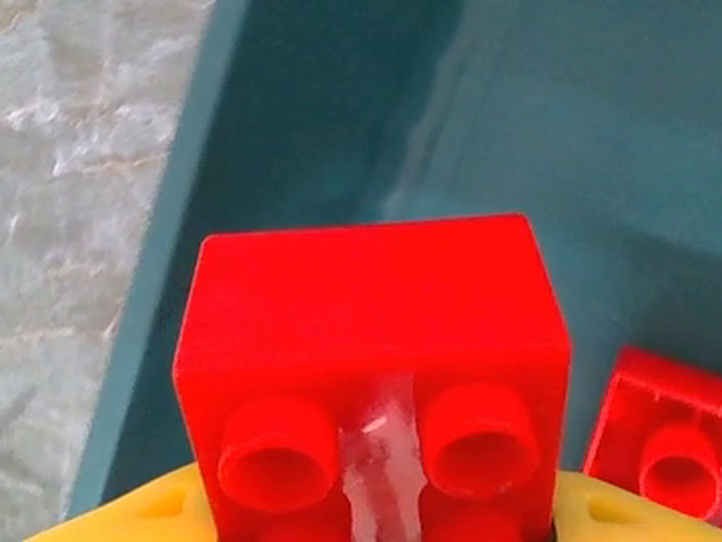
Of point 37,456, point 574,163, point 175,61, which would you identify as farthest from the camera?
point 37,456

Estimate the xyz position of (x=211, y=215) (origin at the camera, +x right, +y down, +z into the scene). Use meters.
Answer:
(-0.022, -0.008, 0.118)

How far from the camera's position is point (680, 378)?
5.34 inches

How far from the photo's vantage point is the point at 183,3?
18.3cm

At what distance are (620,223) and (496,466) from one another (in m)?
0.094

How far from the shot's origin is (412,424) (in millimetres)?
68

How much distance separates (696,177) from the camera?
0.144 m

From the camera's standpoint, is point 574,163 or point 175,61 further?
point 175,61

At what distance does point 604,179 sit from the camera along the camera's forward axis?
0.150m

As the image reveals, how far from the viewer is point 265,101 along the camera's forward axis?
0.118 metres

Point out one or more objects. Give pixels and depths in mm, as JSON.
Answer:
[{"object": "red lego", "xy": [372, 402], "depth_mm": 67}, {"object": "dark teal container", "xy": [712, 41], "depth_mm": 140}]

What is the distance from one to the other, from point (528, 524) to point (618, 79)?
9.9 centimetres

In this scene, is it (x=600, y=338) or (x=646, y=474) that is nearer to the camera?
(x=646, y=474)

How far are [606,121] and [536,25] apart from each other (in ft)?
0.076

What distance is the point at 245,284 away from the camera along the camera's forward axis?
7.3cm

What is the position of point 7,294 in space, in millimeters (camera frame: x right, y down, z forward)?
(-95, 6, 215)

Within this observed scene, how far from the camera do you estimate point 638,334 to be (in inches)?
5.99
